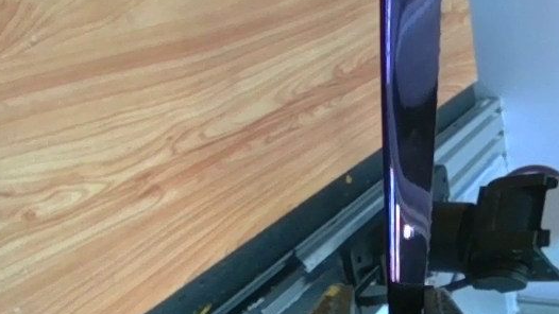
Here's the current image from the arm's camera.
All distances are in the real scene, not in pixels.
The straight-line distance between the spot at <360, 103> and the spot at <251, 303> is 20.0 cm.
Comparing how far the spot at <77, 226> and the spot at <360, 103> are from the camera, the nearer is the spot at <77, 226>.
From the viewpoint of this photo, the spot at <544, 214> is 49.6 cm away.
